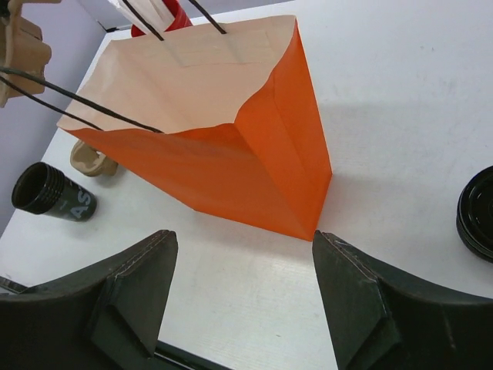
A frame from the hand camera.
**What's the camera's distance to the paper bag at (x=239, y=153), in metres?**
Approx. 0.237m

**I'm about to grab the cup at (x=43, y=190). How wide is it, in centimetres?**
Approx. 7.9cm

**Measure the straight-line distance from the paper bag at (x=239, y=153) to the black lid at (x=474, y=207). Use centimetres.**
Approx. 23.7cm

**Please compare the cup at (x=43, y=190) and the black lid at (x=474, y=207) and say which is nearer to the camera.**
The black lid

